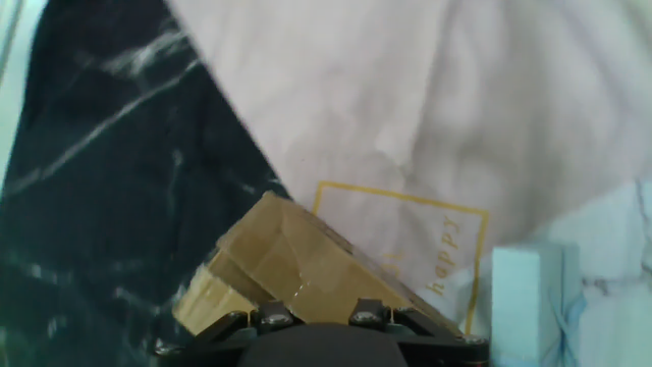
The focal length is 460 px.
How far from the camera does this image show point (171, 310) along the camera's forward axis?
471mm

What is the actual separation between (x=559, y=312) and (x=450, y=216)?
0.131 meters

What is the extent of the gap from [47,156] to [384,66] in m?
0.365

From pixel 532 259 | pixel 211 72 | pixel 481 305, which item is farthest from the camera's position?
pixel 211 72

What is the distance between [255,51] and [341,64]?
9.1cm

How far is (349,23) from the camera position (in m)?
0.473

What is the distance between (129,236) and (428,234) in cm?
30.5

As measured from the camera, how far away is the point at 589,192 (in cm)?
44.9

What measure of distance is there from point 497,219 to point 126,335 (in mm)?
392

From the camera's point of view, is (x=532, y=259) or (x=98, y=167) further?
(x=98, y=167)

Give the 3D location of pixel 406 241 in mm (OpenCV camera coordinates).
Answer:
(78, 61, 458)

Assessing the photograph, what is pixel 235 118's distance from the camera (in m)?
0.476

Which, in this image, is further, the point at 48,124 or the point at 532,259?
the point at 48,124

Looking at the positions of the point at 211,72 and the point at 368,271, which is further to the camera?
the point at 211,72

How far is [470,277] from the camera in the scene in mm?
452

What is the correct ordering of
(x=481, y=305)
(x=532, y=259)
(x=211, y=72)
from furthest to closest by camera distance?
(x=211, y=72) > (x=481, y=305) > (x=532, y=259)

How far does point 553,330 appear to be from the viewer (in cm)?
34.4

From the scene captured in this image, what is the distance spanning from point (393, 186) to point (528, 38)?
19.8 centimetres

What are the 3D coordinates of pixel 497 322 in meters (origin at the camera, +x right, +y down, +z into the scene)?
(0.119, 0.101, 0.326)

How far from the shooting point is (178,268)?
473 mm

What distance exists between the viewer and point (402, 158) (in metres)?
0.462

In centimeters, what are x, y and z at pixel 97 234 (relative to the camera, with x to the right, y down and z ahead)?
(-24.0, 5.7, 48.0)

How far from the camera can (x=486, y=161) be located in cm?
45.7
